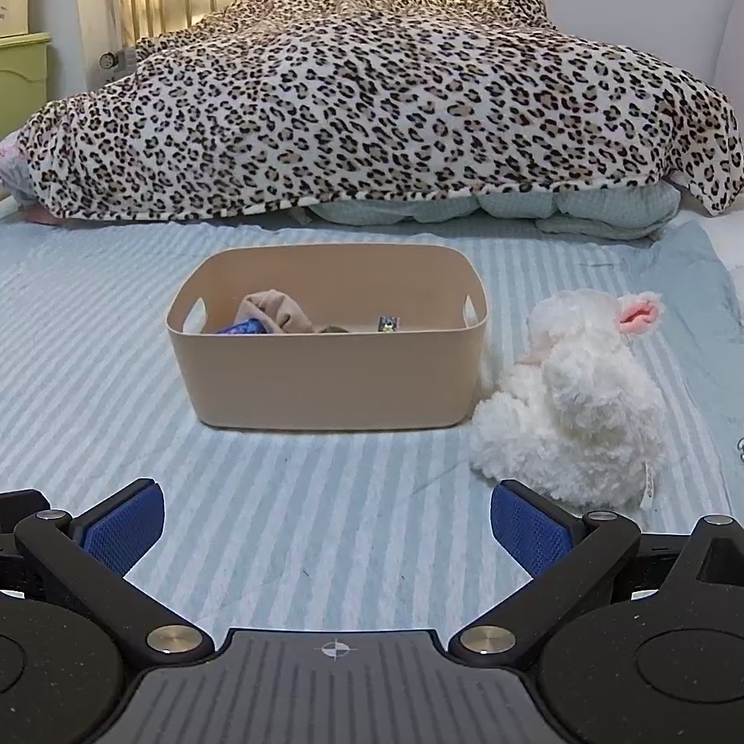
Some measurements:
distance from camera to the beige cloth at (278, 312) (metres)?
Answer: about 0.574 m
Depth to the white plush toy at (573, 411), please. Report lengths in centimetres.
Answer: about 35.6 cm
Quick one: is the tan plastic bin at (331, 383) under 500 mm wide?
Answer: yes
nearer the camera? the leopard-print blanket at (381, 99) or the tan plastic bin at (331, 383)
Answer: the tan plastic bin
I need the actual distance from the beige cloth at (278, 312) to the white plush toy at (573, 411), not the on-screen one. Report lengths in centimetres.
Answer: about 33.2 cm
